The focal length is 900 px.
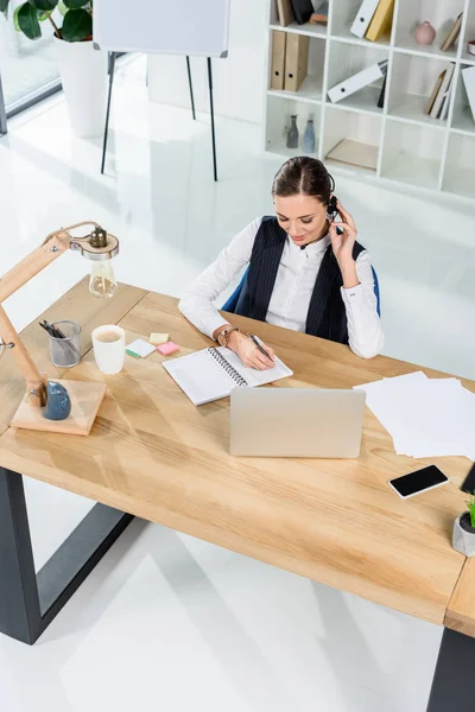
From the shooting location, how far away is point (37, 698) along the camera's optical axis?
100 inches

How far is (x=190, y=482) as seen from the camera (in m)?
2.12

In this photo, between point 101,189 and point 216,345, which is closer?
point 216,345

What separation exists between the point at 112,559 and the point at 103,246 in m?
1.29

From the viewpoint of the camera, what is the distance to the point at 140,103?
631 cm

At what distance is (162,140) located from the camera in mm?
5809

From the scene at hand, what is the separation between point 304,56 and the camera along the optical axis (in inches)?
214

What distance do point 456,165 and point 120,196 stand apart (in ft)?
6.59

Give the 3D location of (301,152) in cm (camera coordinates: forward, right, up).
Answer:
(564, 40, 127)

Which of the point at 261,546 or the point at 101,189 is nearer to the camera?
the point at 261,546

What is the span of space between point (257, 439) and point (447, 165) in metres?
3.52

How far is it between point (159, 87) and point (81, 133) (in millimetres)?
729

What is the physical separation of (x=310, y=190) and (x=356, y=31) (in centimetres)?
276

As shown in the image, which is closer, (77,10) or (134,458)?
(134,458)

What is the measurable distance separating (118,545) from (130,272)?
1.82 m

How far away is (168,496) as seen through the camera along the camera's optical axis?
208 centimetres

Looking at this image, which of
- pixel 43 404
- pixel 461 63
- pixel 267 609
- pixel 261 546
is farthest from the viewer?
pixel 461 63

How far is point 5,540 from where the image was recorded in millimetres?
2424

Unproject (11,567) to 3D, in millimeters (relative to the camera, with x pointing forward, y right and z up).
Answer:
(2490, -624, -584)

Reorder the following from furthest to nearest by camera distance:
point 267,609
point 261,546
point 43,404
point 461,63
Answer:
1. point 461,63
2. point 267,609
3. point 43,404
4. point 261,546

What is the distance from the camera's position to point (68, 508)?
3.17 metres

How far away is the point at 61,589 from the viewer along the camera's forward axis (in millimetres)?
2795

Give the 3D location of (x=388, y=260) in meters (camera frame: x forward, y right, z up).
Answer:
(4.64, 0.78, 0.49)
